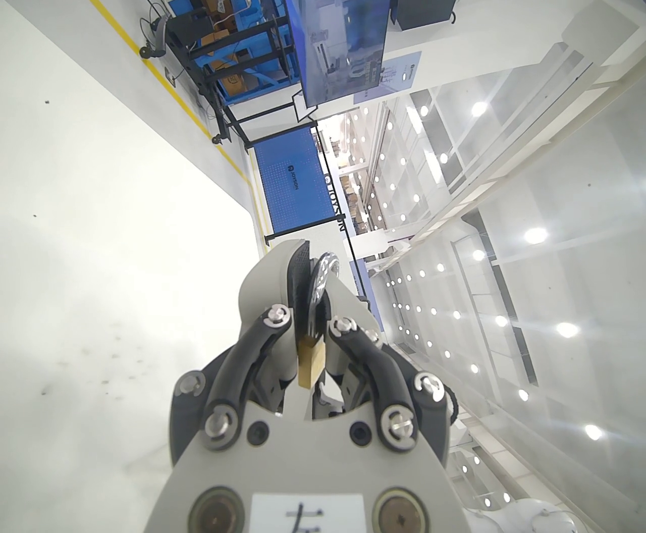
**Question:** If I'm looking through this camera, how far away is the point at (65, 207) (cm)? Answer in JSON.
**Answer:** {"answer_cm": 20.5}

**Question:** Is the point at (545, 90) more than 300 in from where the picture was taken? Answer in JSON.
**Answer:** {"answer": false}

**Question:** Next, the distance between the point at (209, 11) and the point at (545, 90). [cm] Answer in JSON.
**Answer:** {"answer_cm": 563.3}

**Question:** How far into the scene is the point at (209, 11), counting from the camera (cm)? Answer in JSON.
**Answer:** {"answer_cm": 205.1}

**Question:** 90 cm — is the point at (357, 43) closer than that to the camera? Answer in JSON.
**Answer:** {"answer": false}

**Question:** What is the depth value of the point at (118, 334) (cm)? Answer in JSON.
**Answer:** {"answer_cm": 23.2}

